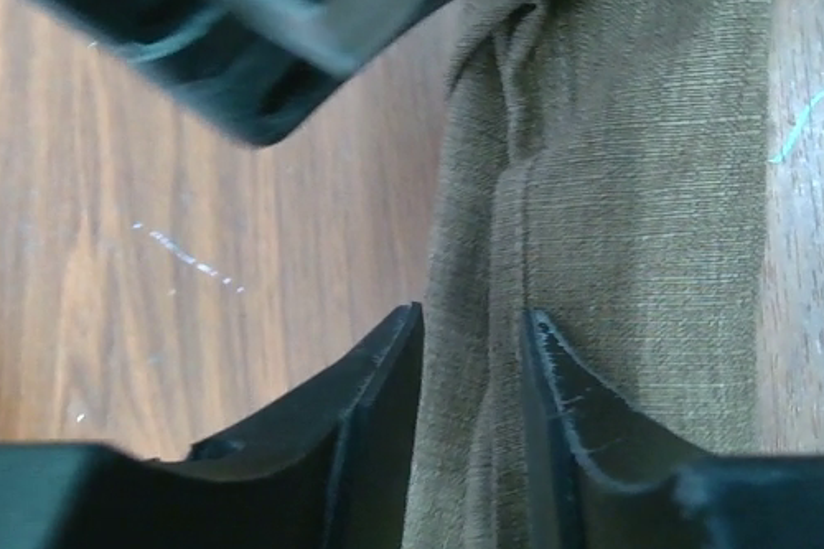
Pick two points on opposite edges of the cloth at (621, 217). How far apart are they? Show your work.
Real span ≈ 7.9 cm
Endpoints: (439, 201), (763, 231)
Apparent span = √((763 − 439)² + (231 − 201)²) = 325 px
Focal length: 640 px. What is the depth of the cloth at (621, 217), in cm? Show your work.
Distance from the camera = focal length × real span ÷ apparent span = 640 × 7.9 ÷ 325 = 15.6 cm
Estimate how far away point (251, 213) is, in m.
0.191
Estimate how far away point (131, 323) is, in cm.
20.2
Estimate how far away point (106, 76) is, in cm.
20.6
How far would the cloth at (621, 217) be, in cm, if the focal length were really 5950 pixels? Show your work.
Distance from the camera = focal length × real span ÷ apparent span = 5950 × 7.9 ÷ 325 = 144.6 cm
